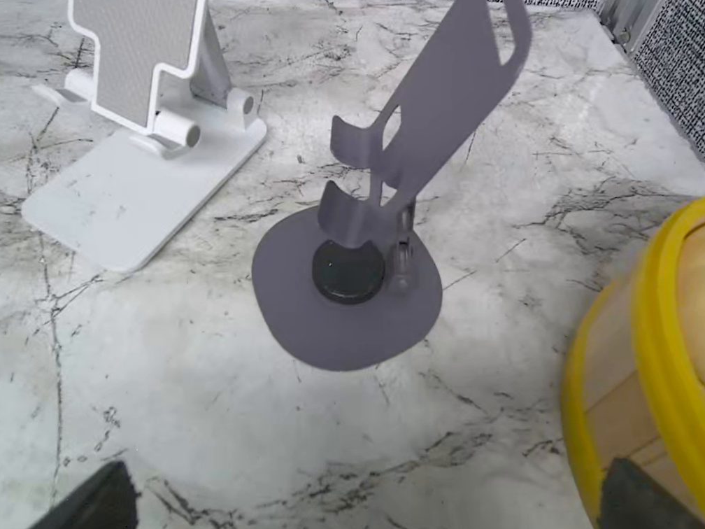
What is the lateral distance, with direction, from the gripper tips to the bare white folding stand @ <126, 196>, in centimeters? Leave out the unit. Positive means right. -10.9
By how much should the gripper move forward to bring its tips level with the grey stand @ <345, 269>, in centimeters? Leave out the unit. 11.6
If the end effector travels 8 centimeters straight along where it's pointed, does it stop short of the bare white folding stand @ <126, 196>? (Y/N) Y
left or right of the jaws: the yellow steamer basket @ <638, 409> right
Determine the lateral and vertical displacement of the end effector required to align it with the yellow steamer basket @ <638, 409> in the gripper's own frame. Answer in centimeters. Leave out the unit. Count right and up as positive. 8.3, -2.2
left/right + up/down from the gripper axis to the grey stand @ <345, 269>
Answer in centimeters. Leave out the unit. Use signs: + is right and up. -0.7, -2.4
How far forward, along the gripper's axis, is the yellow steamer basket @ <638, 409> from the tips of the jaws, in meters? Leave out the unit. 0.039
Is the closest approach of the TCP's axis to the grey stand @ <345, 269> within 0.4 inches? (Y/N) N
